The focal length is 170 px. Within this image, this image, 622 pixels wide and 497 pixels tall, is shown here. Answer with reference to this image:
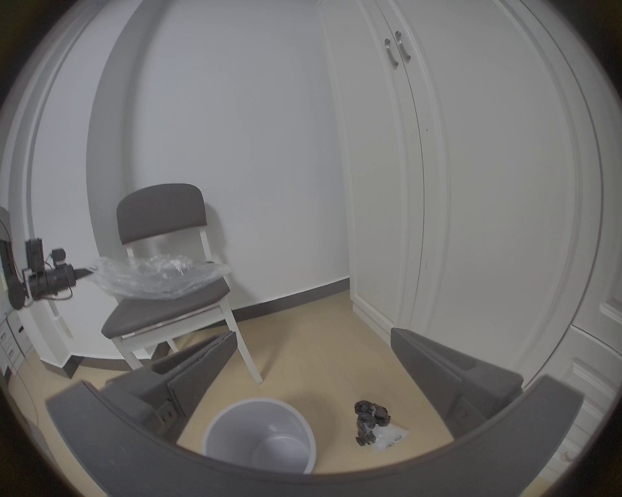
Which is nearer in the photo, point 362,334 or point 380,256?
point 380,256

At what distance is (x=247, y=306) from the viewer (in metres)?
0.91

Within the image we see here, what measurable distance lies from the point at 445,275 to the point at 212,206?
942 millimetres

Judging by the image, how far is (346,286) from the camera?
111.8 cm

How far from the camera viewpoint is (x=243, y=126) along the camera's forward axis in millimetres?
675

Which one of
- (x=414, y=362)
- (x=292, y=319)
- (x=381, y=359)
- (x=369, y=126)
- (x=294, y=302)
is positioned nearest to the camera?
(x=414, y=362)

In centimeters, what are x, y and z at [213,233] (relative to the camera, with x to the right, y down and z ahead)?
(-48.5, -8.3, 75.8)

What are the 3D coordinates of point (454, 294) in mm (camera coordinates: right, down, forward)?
(356, 111, 325)

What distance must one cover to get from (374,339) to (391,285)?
0.32 meters

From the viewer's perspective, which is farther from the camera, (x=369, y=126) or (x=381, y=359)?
(x=381, y=359)

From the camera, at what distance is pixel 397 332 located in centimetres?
8.0

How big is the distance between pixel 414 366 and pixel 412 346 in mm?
11

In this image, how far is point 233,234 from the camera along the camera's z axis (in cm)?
79.5

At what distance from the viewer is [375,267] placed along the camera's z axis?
62.9cm

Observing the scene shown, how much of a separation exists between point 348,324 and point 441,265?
1.952 feet

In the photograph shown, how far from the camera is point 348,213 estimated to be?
28.53 inches

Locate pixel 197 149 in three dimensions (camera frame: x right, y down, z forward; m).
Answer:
(-0.542, -0.482, 0.630)

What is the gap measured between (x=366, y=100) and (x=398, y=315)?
2.504 feet

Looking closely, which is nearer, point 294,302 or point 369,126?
point 369,126

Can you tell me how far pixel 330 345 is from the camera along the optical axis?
0.70 metres

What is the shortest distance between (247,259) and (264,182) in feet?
1.33

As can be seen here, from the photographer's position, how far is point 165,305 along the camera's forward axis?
333 mm

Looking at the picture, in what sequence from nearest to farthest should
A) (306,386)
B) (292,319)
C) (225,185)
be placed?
1. (306,386)
2. (225,185)
3. (292,319)
